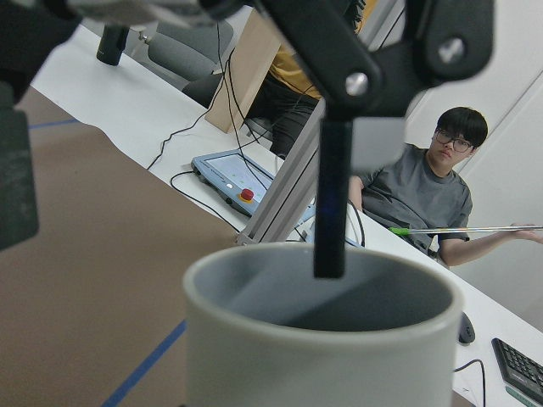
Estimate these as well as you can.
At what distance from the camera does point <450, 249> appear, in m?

Around 1.592 m

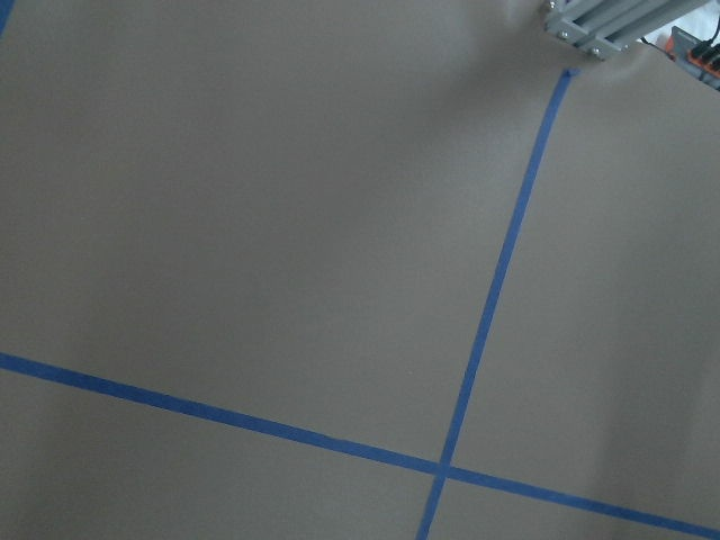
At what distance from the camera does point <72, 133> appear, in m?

Around 0.347 m

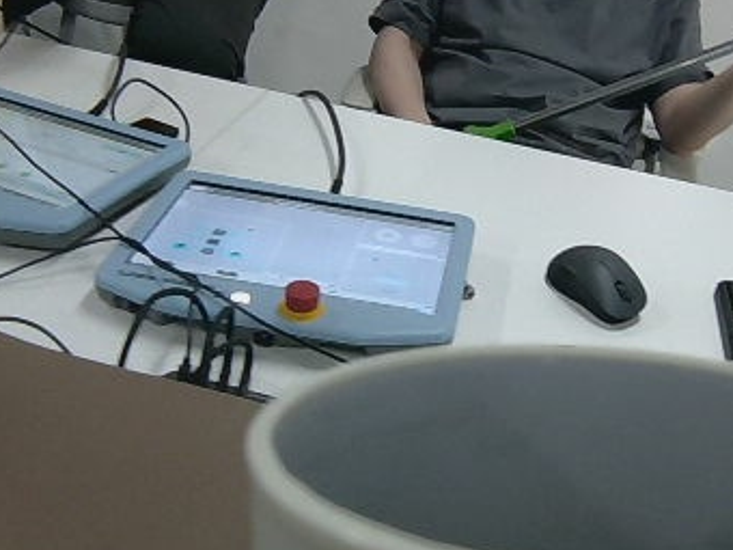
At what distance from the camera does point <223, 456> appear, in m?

Around 0.564 m

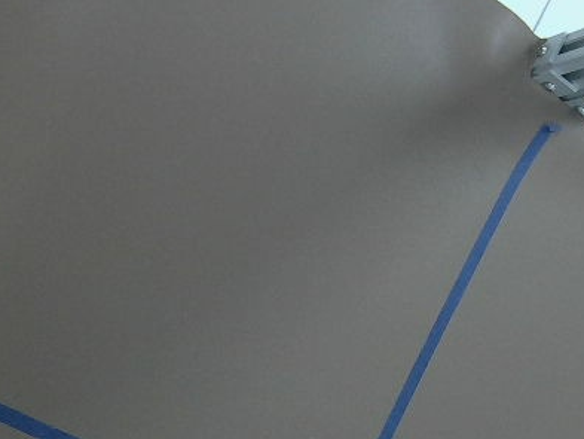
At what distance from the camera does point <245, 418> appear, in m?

Around 0.451 m

